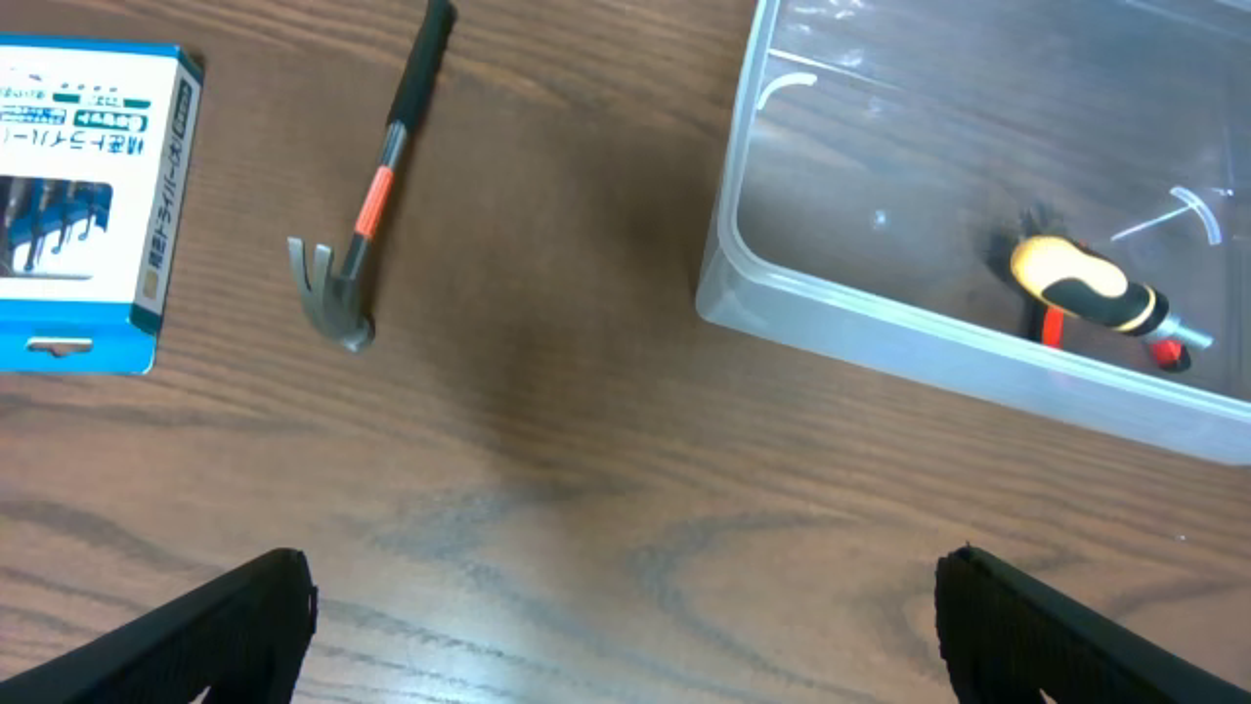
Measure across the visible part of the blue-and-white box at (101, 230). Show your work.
True size ≈ 15.0 cm
Edges: (101, 42), (101, 372)
Size in pixels = 372 - 42 = 330 px
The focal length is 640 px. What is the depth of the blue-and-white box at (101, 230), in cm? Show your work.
Depth = focal length × true size / size in pixels = 640 × 15.0 / 330 = 29.1 cm
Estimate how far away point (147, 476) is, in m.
0.266
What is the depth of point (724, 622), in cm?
28.0
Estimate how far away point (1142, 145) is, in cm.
36.4
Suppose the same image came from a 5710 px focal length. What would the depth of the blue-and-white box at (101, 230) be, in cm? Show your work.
Depth = focal length × true size / size in pixels = 5710 × 15.0 / 330 = 259.5 cm
